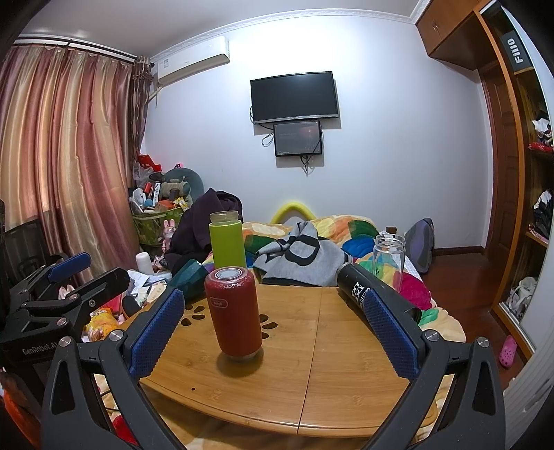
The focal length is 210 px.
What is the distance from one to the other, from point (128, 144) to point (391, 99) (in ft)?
8.773

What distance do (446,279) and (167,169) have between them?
2.963 meters

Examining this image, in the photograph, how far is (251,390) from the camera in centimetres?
20.5

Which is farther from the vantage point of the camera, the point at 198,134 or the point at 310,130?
the point at 198,134

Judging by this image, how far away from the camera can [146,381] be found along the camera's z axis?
0.198 metres

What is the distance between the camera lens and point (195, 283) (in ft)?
1.378

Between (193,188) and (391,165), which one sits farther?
(193,188)

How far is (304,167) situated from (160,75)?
1916mm

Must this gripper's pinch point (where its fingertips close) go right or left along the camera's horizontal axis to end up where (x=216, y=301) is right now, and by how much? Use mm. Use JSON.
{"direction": "left", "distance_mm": 63}

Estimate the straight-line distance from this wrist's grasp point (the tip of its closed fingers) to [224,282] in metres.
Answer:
0.113

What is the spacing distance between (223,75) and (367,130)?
1485 mm

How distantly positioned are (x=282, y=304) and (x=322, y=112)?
168.3 centimetres

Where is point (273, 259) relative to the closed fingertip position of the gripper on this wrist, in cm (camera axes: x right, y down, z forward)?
(0.3, 6.1, 58.8)

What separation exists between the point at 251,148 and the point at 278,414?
1961 mm

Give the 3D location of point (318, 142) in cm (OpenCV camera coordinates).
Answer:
(38.7, -73.6, 166.5)

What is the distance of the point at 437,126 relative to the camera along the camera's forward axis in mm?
1379

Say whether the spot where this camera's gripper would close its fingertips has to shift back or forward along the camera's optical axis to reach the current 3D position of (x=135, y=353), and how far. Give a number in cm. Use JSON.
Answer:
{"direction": "back", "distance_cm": 6.9}

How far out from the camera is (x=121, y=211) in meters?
1.645

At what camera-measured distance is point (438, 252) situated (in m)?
1.710

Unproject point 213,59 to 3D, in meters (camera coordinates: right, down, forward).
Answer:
(-0.581, -1.694, 1.569)

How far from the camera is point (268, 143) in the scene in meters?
1.823

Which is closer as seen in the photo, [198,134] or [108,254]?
[108,254]

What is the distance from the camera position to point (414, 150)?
151.7 cm

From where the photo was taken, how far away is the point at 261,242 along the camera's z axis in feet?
3.285

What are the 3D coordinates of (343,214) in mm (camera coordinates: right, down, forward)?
(650, -145, 1855)
